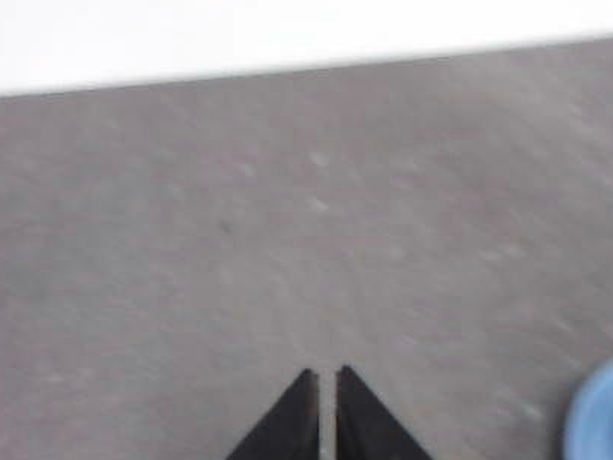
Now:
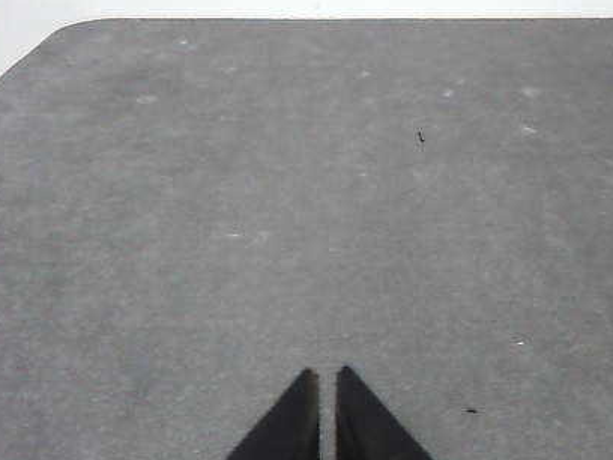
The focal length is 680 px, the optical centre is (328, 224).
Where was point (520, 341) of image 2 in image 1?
hidden
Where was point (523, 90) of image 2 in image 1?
[314, 159]
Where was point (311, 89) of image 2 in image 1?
[117, 181]
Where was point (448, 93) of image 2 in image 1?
[248, 171]
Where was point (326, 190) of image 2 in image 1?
[142, 307]
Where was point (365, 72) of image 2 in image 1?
[169, 154]
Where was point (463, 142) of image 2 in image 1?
[264, 229]
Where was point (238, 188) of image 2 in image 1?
[54, 320]
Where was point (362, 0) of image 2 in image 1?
[157, 66]
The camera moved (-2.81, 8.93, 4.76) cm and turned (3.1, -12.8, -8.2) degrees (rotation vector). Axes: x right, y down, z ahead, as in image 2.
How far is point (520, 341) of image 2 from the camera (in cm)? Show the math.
Match in image 1: hidden, so can't triangulate
Depth ≈ 30.3 cm
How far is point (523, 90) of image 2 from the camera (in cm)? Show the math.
Match in image 1: (314, 159)
Lens distortion: small
With the camera's turn undone = (314, 159) rotated by (-3.1, 12.8, 8.2) degrees = (474, 205)
Disparity in y = 205 − 90 = 115 px
Pixels from centre = 205 − 224 = -19 px
Depth = (focal length × move down − pixels from centre × move ahead) ÷ disparity = (680 × 8.93 − (-19) × 4.76) ÷ 115 = (6072.4 − (-90.44)) ÷ 115 = 6162.84 ÷ 115 = 53.6 cm
